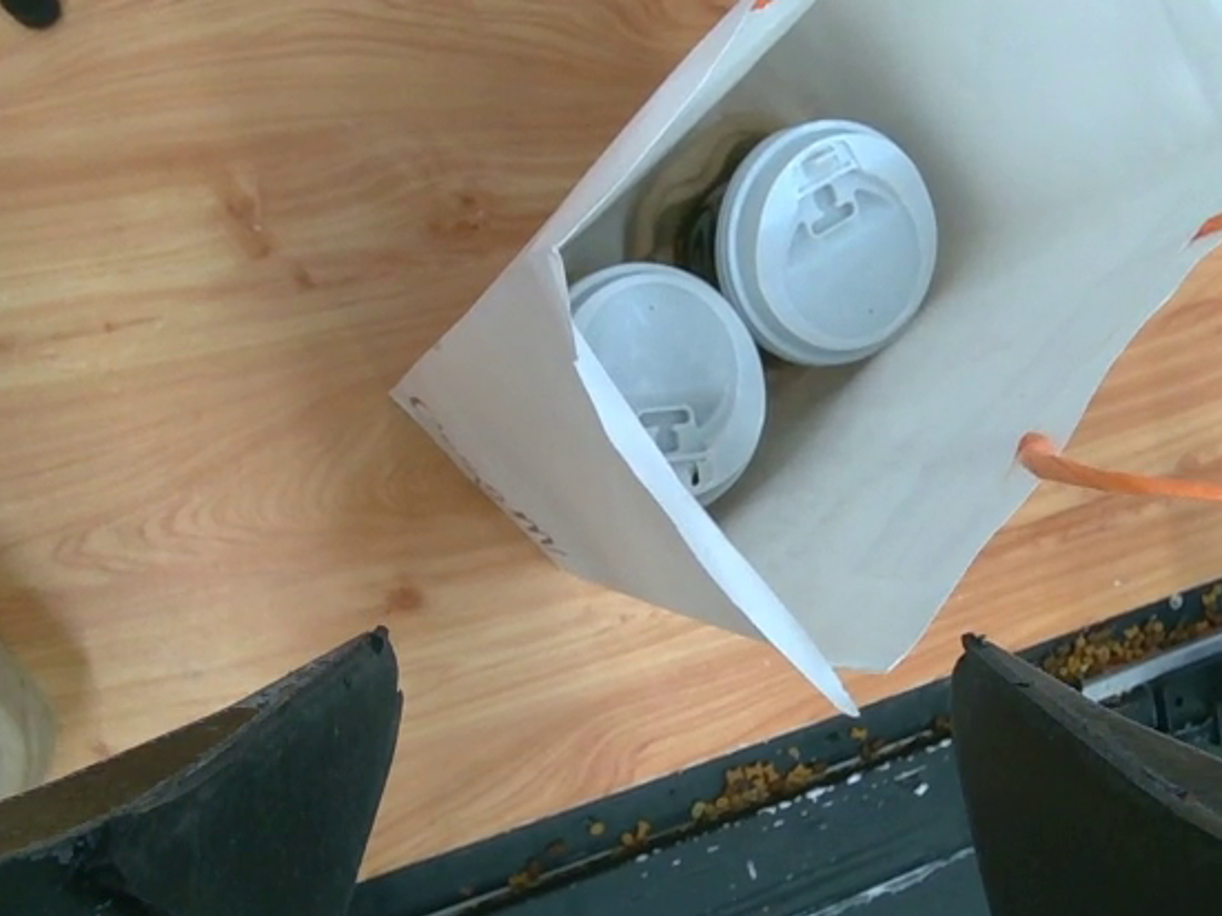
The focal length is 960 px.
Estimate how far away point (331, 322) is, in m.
0.405
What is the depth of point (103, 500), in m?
0.378
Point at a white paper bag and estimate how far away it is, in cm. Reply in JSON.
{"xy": [1092, 120], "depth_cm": 30.8}
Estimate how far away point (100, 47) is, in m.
0.371
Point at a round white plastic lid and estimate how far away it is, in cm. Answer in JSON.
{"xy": [826, 220], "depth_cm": 35.3}
